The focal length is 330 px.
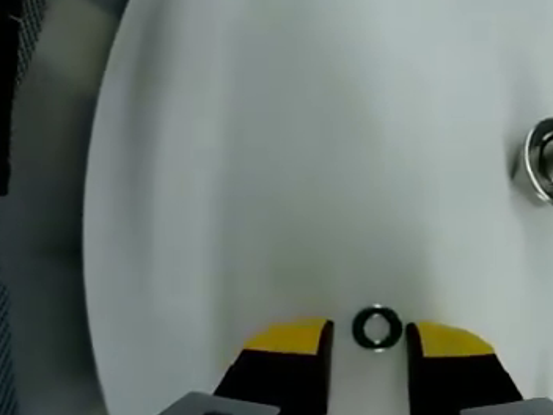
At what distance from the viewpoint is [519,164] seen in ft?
0.339

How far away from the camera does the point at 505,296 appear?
10.8 centimetres

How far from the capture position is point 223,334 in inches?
5.34

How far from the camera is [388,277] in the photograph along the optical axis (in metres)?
0.121

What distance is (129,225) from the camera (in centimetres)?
15.3

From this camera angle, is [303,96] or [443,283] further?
[303,96]

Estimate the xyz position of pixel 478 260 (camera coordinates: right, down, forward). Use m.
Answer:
(0.077, 0.022, 0.112)

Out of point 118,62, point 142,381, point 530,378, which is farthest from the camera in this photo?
point 118,62

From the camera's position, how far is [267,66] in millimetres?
143

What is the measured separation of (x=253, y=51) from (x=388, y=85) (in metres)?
0.066

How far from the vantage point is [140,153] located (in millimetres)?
156

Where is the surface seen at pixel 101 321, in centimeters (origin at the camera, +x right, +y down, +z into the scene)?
(-9.7, 6.1, 15.4)

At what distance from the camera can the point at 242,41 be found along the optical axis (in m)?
0.149

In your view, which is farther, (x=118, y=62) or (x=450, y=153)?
(x=118, y=62)

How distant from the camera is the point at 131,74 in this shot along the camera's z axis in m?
0.165

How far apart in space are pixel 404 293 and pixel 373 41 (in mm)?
110

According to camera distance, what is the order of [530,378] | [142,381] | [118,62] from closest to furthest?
[530,378] → [142,381] → [118,62]

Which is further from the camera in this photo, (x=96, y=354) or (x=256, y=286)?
(x=96, y=354)

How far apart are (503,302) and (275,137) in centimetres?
11.7

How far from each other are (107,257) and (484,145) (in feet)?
0.605

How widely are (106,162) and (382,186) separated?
0.458 ft

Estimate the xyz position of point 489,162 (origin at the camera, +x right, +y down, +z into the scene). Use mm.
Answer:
(86, -17, 115)
